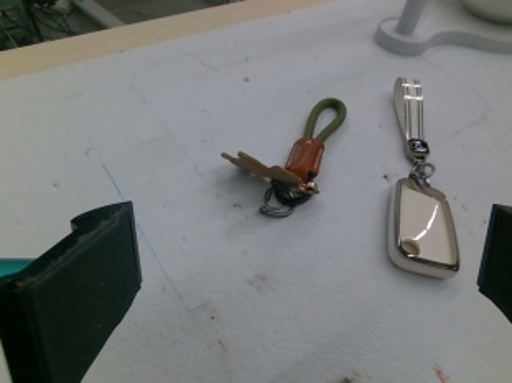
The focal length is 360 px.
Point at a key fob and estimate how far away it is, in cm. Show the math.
Pixel: (425, 252)
Edge pixels: (389, 227), (453, 227)
Size in the image = 453 - 389 = 64 px
Physical size ≈ 4.1 cm
Depth = focal length × physical size / size in the image = 360 × 4.1 / 64 = 23.1 cm
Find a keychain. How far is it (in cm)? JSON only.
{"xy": [293, 188], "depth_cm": 23.7}
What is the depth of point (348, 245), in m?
0.226
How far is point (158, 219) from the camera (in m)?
0.225
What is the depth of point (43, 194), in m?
0.228
